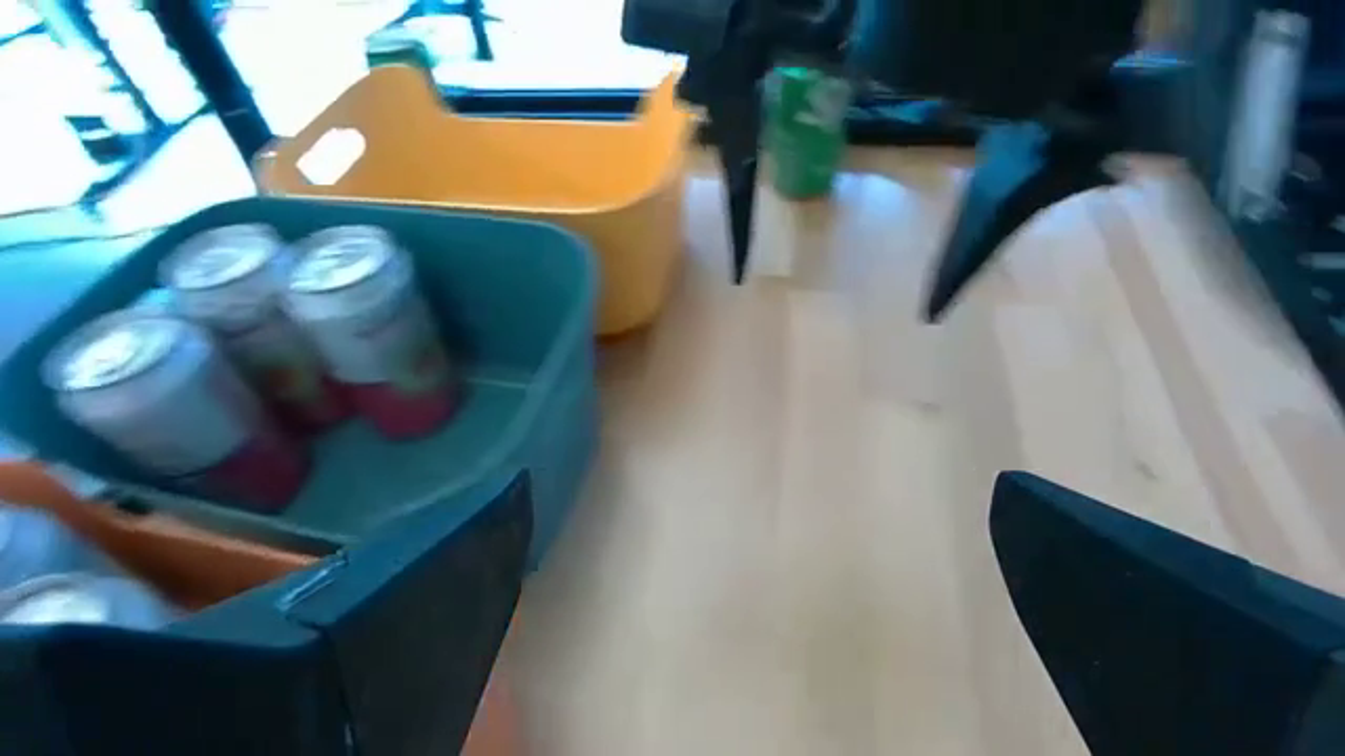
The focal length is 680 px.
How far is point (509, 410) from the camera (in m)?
0.44
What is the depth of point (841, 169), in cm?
60.6
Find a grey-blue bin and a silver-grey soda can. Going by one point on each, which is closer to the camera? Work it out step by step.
Grey-blue bin: pixel (507, 271), depth ≈ 40.5 cm
Silver-grey soda can: pixel (76, 597), depth ≈ 24.5 cm
Comparison: 24.5 < 40.5
Closer to the camera: silver-grey soda can
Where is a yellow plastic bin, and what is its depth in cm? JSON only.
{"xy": [581, 175], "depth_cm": 56.7}
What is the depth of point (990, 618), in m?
0.34
